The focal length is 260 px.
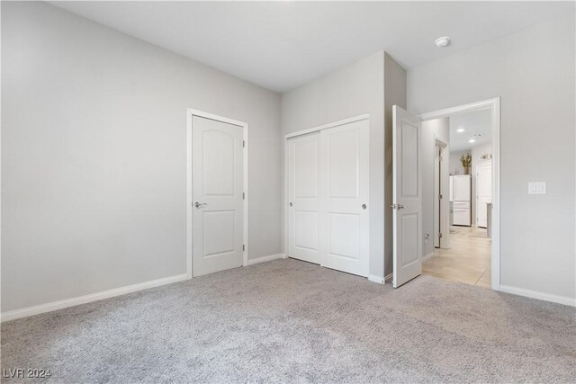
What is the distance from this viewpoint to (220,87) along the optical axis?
357 centimetres

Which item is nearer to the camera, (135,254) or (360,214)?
(135,254)

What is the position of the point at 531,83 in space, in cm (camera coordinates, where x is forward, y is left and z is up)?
(262, -245, 110)

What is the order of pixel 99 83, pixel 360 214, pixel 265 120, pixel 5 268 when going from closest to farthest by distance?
pixel 5 268 < pixel 99 83 < pixel 360 214 < pixel 265 120

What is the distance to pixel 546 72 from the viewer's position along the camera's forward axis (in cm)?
254

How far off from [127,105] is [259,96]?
192 cm

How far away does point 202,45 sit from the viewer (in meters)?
2.97

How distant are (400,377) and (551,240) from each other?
88.4 inches

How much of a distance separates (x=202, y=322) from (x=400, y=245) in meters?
2.15

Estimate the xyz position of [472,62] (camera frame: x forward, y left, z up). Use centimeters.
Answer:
(297, -212, 148)

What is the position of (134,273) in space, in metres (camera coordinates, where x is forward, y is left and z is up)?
(2.78, 1.64, -0.88)

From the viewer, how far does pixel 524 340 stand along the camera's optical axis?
5.94 feet

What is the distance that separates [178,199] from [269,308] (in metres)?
1.69

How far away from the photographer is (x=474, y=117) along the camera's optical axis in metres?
5.42

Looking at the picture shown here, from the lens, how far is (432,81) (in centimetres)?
330

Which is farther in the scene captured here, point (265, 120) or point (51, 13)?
point (265, 120)

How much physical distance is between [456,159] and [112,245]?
1065 cm

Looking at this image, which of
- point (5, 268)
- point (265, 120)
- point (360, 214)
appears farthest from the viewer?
point (265, 120)

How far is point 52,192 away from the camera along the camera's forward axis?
2.32 meters

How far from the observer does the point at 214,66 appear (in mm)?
3471

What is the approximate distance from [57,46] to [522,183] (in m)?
4.66

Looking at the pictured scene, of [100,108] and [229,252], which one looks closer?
[100,108]

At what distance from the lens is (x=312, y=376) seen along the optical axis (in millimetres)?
1458
